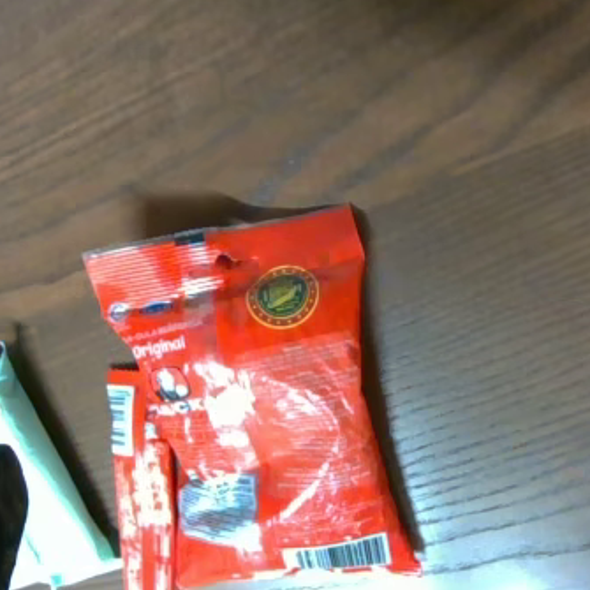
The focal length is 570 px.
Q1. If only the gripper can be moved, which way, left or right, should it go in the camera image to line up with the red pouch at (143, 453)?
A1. Left.

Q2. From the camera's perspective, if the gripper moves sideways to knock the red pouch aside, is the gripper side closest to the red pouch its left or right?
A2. Left.

